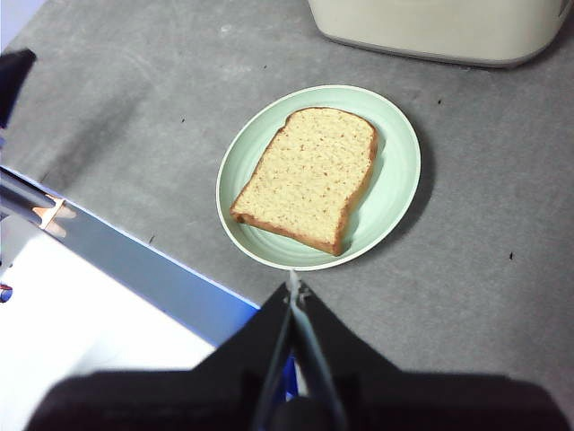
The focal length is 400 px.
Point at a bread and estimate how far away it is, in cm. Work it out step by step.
Position in the image: (309, 175)
Edge pixels: (283, 236), (335, 108)
Apparent size = √((335 - 283)² + (236 - 108)²) = 138 px
Actual size ≈ 14.0 cm
Distance = focal length × actual size / apparent size = 400 × 14.0 / 138 = 40.6 cm
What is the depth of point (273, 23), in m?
0.518
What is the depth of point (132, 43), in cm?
60.1
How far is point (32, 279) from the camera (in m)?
0.469
